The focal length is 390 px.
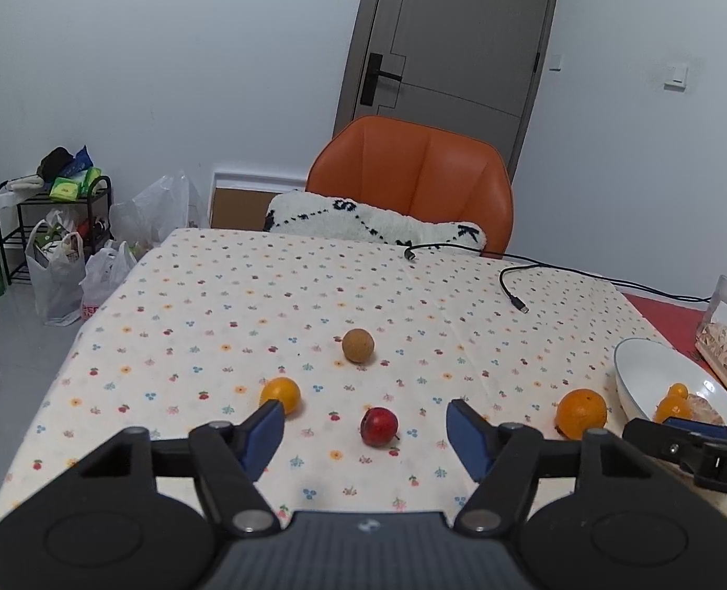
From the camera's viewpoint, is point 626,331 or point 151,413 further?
point 626,331

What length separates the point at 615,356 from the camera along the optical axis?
309mm

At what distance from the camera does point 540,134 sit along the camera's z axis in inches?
60.78

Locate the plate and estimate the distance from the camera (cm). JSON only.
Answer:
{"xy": [649, 368], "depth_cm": 34.1}

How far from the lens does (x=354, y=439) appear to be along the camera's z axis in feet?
0.77

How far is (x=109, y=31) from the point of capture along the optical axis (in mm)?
1122

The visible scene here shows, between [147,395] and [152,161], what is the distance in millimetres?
1620

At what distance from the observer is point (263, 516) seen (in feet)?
0.20

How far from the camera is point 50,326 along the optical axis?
1.25 metres

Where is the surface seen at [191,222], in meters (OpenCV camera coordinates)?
(-0.678, -0.293, 1.420)

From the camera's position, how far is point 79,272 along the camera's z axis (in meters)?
1.23

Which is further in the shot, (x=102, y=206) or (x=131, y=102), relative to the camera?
(x=102, y=206)

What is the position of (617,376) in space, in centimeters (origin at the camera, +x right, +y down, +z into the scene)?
(22.2, 6.8, 28.2)

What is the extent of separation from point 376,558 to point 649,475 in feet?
0.22

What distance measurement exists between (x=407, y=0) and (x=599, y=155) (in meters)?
1.00

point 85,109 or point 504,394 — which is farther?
point 85,109

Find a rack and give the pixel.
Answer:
(21, 237)

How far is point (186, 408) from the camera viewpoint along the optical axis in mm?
226

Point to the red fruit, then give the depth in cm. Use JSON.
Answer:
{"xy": [378, 425], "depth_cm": 22.5}

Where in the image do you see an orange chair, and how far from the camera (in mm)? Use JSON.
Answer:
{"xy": [414, 180], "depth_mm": 908}

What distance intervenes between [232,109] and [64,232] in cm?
86.8
